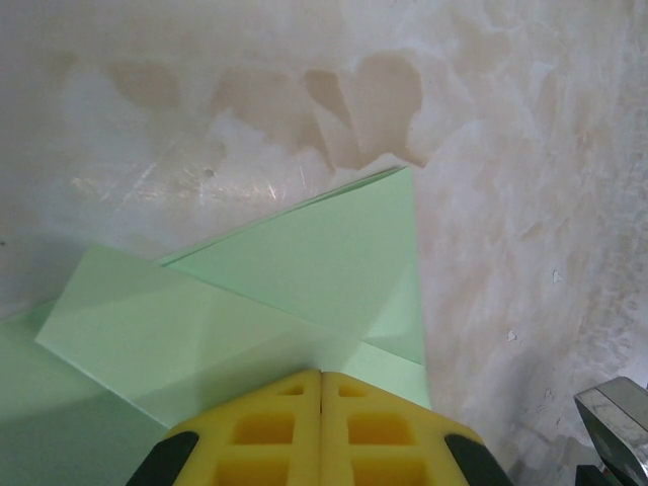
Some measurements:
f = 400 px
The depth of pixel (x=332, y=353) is 96mm.
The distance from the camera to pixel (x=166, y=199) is 65mm.
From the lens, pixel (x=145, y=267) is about 64mm away.
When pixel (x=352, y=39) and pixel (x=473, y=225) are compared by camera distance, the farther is pixel (x=473, y=225).
